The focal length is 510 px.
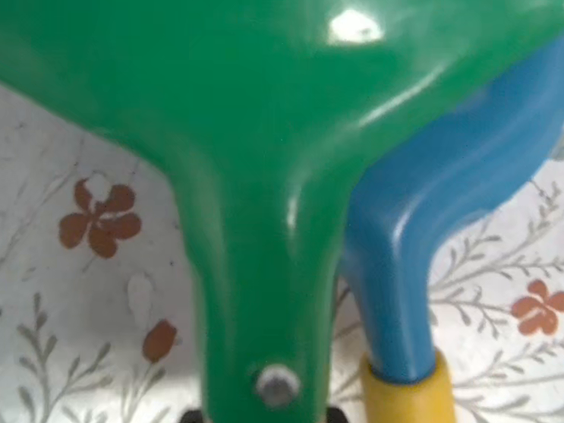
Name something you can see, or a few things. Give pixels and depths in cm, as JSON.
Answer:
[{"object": "green-headed rake", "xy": [236, 74], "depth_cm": 5.7}]

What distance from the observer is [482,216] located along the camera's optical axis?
105 millimetres

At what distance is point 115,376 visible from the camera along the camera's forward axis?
0.11 metres

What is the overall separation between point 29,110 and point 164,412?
66 millimetres

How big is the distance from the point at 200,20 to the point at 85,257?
0.07m

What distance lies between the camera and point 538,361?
0.12 m

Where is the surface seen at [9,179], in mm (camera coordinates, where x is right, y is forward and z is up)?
(-54, 100, 6)

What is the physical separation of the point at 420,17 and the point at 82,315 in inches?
3.43

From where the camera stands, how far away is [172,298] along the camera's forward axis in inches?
4.30

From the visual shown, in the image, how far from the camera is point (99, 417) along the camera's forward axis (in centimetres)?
11.4

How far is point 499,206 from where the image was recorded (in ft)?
0.37

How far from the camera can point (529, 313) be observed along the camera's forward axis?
11.9 cm

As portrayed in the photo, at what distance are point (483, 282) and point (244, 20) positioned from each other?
8.5cm

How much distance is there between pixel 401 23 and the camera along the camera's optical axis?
0.187 feet

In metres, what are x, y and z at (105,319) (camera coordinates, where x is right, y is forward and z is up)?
(-0.037, 0.109, -0.020)
